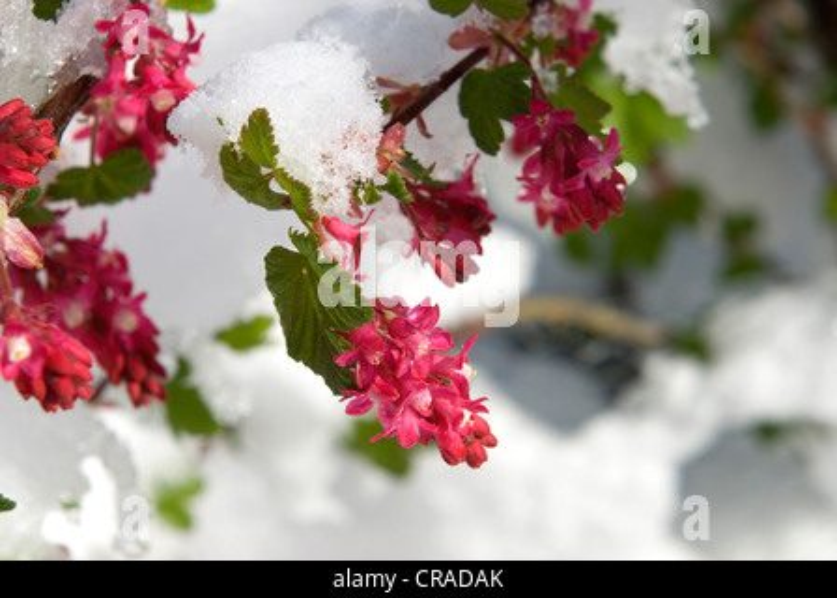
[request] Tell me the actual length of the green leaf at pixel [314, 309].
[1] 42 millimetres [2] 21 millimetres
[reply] [1] 42 millimetres
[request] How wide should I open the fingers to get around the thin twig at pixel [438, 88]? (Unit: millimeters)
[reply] 4 millimetres
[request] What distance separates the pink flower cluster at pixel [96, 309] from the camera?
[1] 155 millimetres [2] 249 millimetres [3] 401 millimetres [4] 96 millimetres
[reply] [3] 401 millimetres
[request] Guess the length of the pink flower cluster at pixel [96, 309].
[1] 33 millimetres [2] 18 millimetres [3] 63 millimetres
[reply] [3] 63 millimetres
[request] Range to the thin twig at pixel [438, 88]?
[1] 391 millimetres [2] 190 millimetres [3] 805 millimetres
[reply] [1] 391 millimetres
